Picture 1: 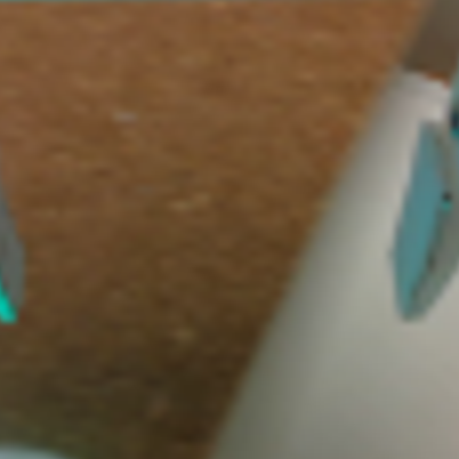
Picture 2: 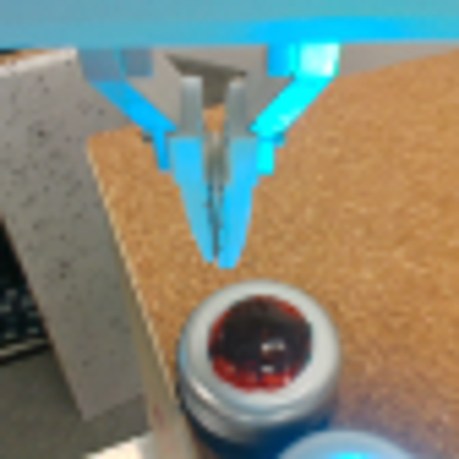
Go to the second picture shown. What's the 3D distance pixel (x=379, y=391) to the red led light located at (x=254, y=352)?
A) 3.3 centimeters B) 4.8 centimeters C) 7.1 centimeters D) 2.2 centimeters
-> C) 7.1 centimeters
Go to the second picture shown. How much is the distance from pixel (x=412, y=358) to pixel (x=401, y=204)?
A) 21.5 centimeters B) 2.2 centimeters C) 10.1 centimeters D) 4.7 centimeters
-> C) 10.1 centimeters
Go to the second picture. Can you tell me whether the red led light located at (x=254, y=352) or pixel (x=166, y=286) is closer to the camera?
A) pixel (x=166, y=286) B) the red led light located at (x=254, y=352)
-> B) the red led light located at (x=254, y=352)
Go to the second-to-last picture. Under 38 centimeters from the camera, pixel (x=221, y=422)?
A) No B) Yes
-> B) Yes
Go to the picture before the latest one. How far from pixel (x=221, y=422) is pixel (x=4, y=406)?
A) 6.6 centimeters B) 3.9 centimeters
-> A) 6.6 centimeters
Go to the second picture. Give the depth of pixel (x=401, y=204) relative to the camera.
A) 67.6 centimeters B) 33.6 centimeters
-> B) 33.6 centimeters
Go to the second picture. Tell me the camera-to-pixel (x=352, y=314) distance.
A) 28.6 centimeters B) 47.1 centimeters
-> A) 28.6 centimeters
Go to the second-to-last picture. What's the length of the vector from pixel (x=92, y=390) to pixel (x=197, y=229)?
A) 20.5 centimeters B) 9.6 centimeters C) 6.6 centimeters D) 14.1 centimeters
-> C) 6.6 centimeters
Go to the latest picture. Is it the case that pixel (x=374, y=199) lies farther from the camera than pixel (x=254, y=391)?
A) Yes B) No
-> A) Yes
